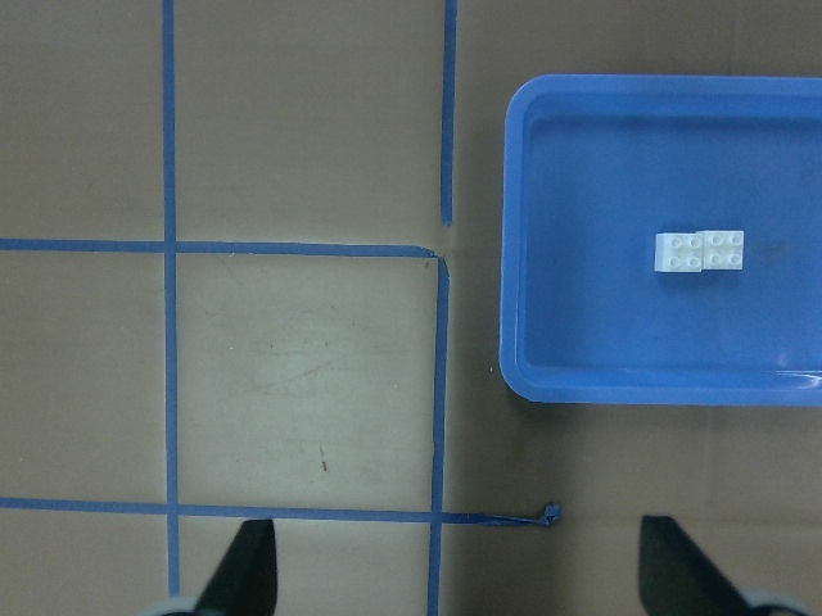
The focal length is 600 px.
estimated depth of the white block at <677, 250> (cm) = 49
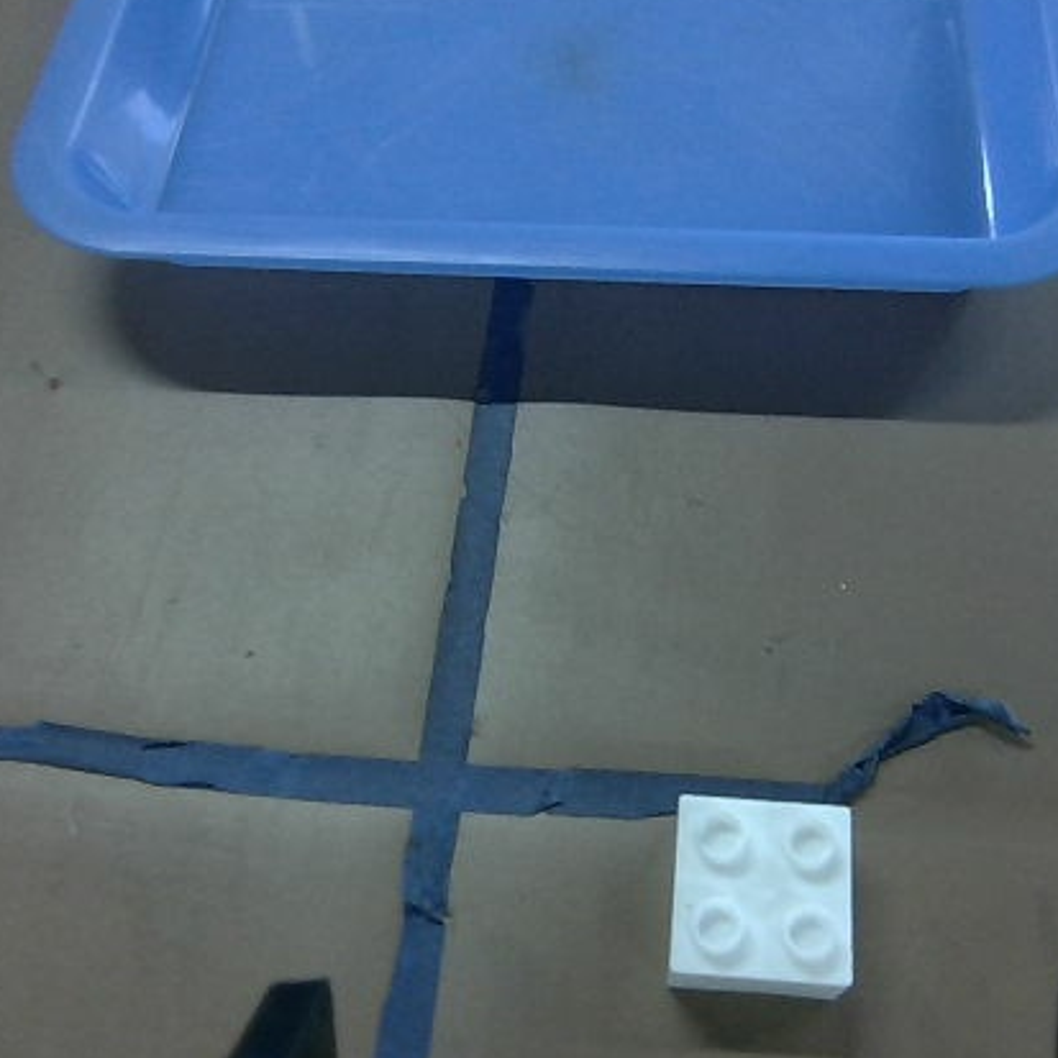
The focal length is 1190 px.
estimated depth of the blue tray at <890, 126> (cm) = 32
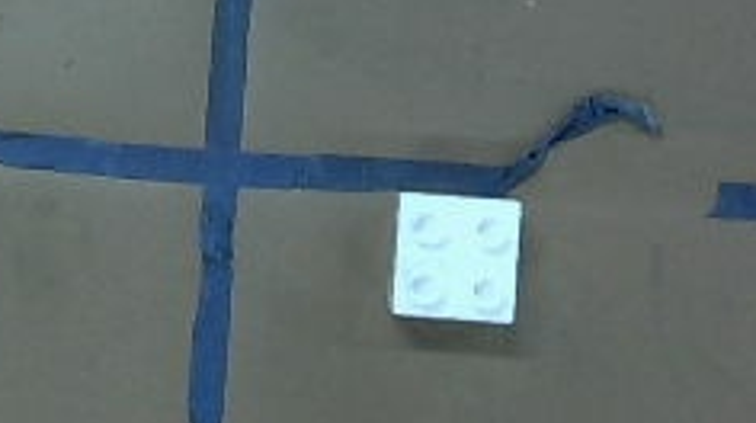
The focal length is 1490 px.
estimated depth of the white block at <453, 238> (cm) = 39
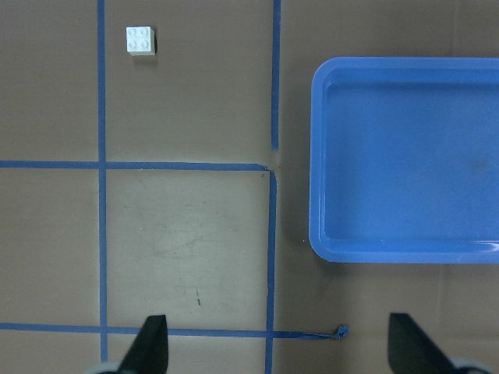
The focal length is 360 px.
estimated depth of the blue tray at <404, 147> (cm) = 50
